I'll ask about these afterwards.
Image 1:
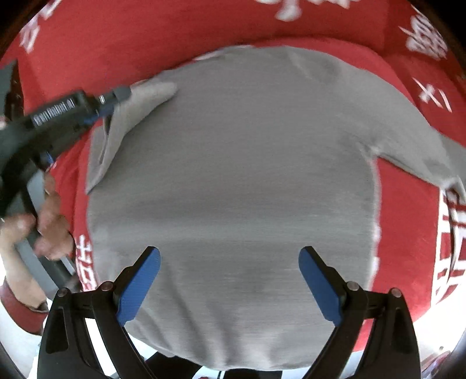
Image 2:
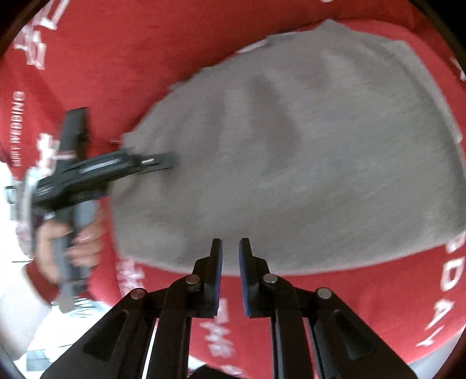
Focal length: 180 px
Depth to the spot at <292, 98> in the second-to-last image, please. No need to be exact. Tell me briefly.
About 18 centimetres from the camera.

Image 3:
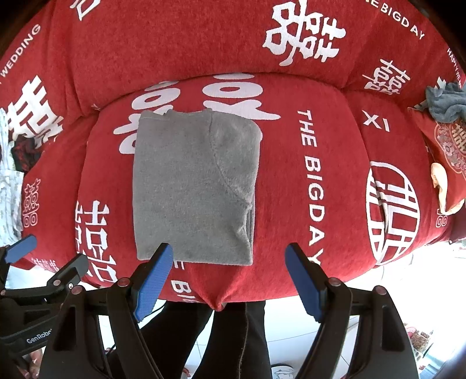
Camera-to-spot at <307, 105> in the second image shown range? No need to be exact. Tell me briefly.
Estimated at 15 centimetres.

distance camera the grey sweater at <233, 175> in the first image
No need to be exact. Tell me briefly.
About 18 centimetres.

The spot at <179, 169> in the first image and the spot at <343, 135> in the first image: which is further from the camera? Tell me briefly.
Probably the spot at <179, 169> in the first image.

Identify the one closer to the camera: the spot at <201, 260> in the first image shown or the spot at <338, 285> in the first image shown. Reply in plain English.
The spot at <338, 285> in the first image shown, I think.

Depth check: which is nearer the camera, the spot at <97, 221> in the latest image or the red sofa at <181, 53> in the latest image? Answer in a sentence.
The red sofa at <181, 53> in the latest image is in front.

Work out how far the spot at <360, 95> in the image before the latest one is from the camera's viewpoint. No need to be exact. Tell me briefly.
It's 12 centimetres away.

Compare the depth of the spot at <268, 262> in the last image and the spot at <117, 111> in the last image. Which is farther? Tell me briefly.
The spot at <117, 111> in the last image is farther.

